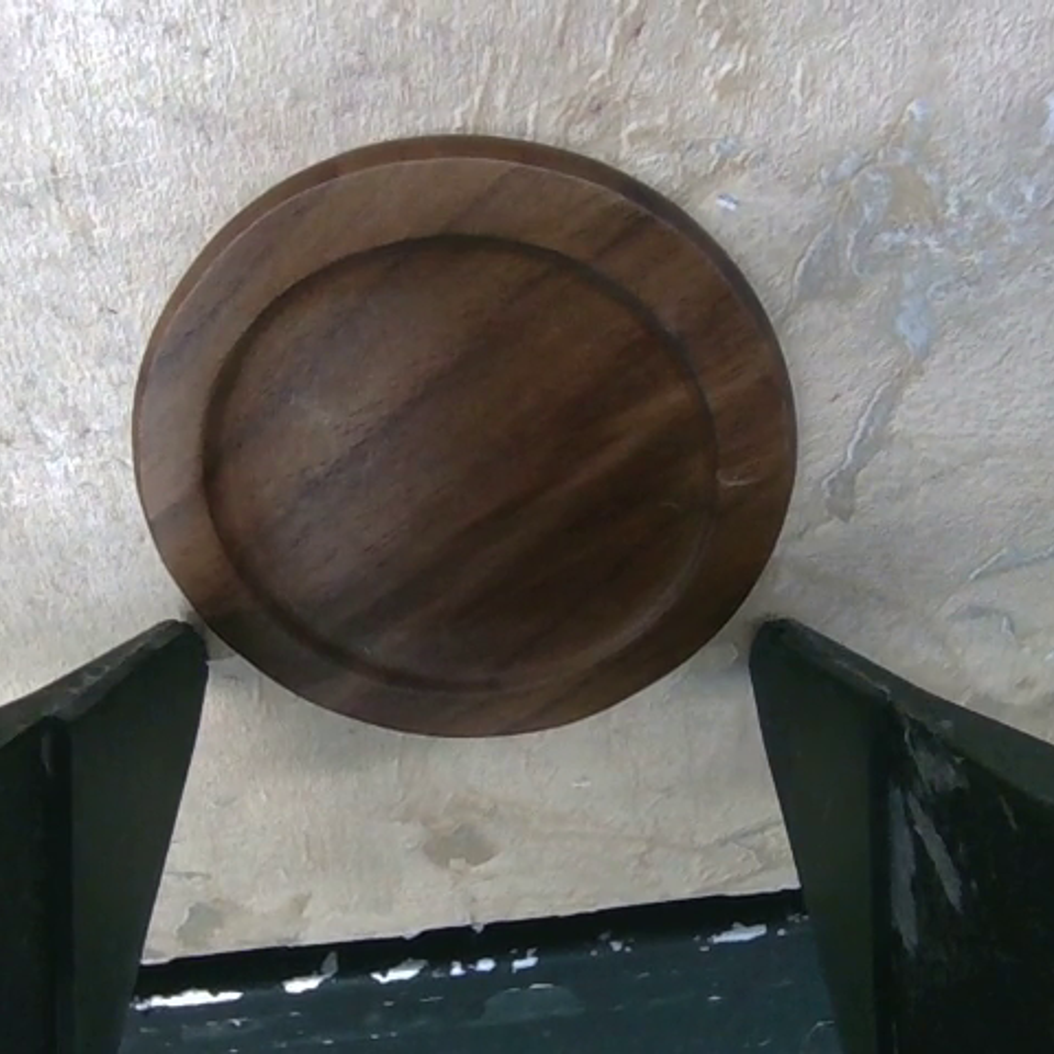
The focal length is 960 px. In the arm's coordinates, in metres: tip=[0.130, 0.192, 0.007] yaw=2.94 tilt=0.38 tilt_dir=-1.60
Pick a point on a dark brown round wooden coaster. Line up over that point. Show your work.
Dark brown round wooden coaster: at (466, 427)
Spot straight below the gripper: (477, 639)
Error right in the picture ≈ -0.001 m
Error up in the picture ≈ 0.038 m
Picture right, in the arm's axes = (cos(yaw), sin(yaw)) = (cos(2.94), sin(2.94)) = (-0.980, 0.200)
Picture up, in the arm's axes = (-sin(yaw), cos(yaw)) = (-0.200, -0.980)
Move = error right · picture right + error up · picture up = -0.001 · (-0.980, 0.200) + 0.038 · (-0.200, -0.980) = (-0.007, -0.037) m
Goal = tip + move = (0.130, 0.192) + (-0.007, -0.037) = (0.123, 0.155) m
Length of the move = √((-0.007)² + (-0.037)²) = 0.038 m
Lined up before moving (within 0.02 m)? 0.038 ≥ 0.02, so no
